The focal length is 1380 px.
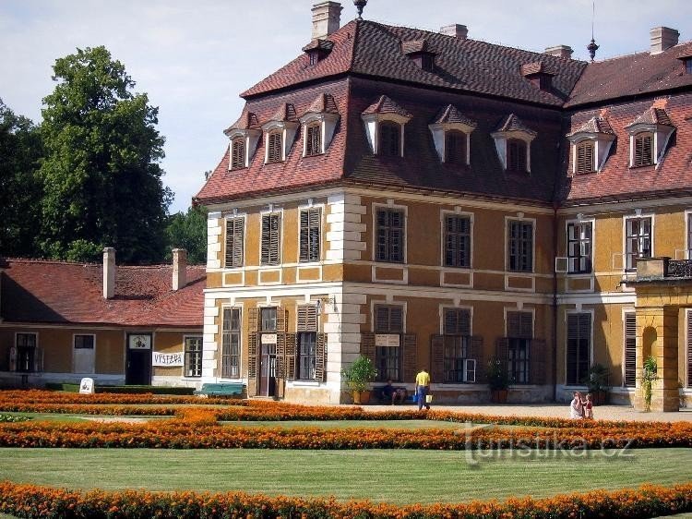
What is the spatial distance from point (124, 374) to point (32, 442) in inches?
1449

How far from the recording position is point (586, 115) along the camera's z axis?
53.4m

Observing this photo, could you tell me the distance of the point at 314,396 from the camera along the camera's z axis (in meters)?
48.8

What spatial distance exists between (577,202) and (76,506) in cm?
3642

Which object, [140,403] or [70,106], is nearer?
[140,403]

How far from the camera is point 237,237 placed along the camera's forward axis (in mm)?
54156

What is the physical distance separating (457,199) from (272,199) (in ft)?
22.9

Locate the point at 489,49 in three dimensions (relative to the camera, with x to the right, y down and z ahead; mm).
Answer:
(5841, -8545, 56156)

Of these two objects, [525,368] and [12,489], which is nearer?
[12,489]

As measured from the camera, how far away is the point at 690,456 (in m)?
27.1

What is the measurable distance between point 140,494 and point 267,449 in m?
9.47

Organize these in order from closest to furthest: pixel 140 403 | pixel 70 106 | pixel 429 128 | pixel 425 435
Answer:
pixel 425 435 → pixel 140 403 → pixel 429 128 → pixel 70 106

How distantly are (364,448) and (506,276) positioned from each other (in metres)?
25.0

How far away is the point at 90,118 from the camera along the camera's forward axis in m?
73.8

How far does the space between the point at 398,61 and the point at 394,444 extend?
25499mm

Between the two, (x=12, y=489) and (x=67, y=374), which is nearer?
(x=12, y=489)

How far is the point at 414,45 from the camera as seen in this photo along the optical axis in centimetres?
5166

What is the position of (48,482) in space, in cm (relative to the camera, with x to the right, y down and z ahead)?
(-442, 331, 2050)

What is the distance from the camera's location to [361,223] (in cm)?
4853

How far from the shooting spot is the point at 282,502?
18.0 m

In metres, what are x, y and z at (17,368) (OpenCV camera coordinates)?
(-14.80, 4.88, 62.06)

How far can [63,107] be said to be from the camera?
74062mm

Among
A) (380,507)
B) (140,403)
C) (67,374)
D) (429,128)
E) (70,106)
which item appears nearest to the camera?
(380,507)
